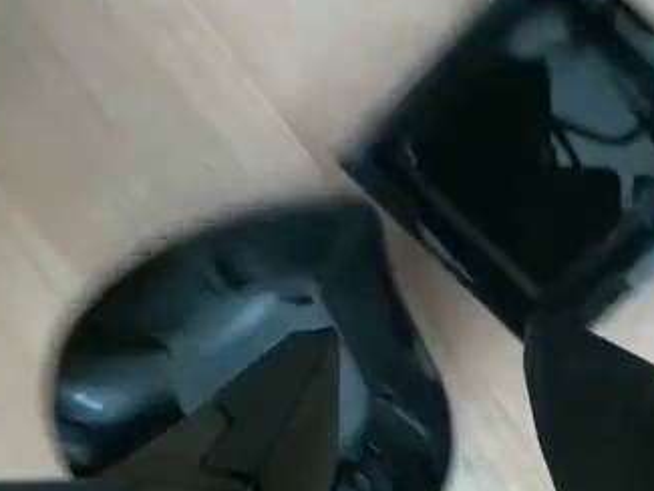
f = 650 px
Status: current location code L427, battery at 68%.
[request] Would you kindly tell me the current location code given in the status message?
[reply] The current location code is L427.
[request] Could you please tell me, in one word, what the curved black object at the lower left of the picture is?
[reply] Bowl
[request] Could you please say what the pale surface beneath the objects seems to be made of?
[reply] Light-coloured wood
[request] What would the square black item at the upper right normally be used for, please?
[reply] Serving or holding food
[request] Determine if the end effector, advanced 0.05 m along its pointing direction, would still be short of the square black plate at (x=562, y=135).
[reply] no
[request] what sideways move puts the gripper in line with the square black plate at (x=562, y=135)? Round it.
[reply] 0.03 m right
